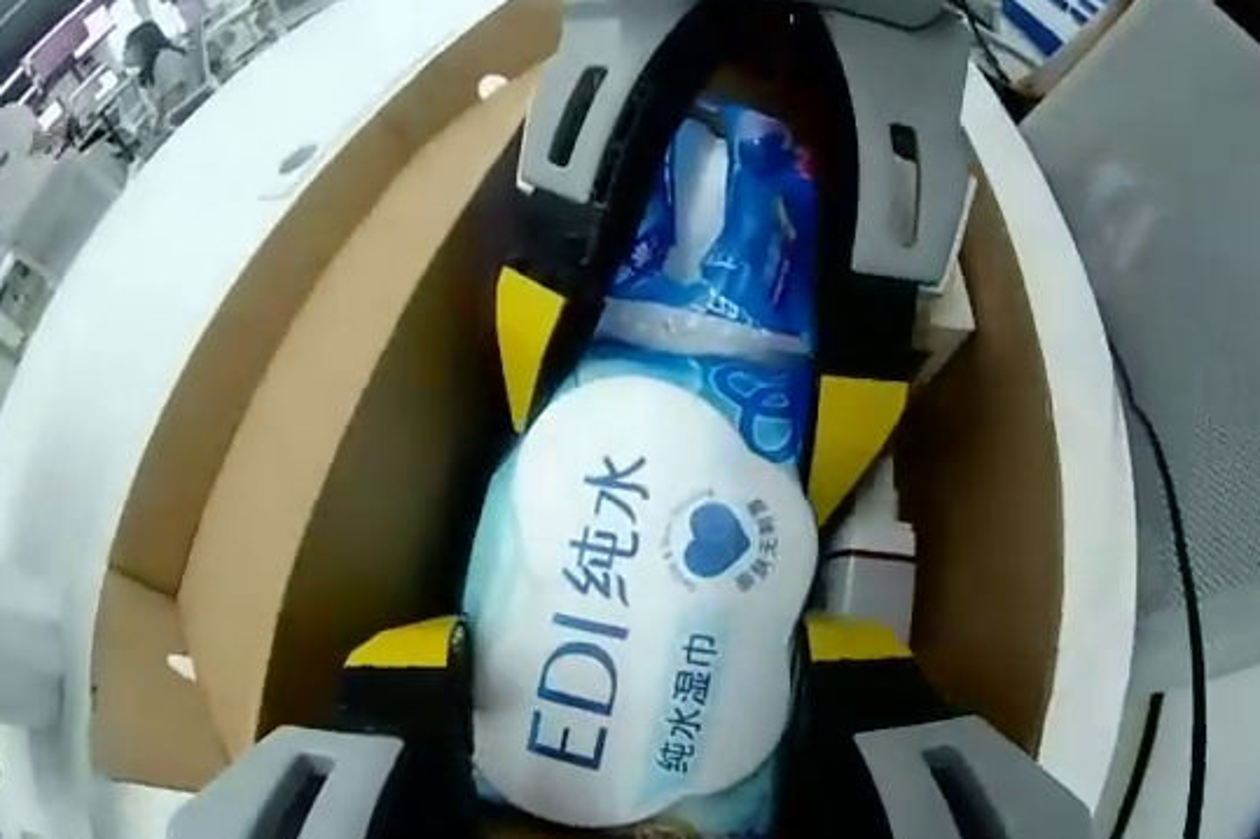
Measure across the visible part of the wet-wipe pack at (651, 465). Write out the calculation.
Physical span ~ 6.7 cm
Opposite edges: (520, 442), (803, 492)
Span in pixels = sqrt((803 - 520)**2 + (492 - 442)**2) = 287 px
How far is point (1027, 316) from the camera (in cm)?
9.4
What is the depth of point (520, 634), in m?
0.100
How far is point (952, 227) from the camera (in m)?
0.080
